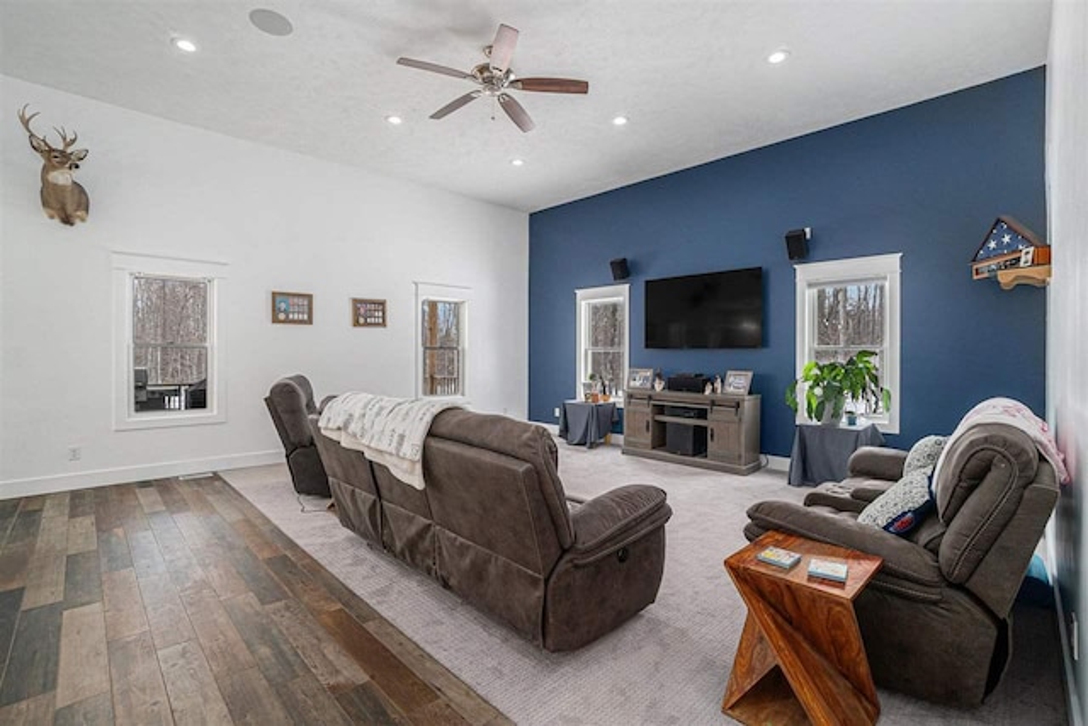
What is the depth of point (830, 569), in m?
1.657
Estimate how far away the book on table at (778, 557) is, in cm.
176.7
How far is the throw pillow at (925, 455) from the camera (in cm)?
279.3
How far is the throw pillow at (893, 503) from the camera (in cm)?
203.1
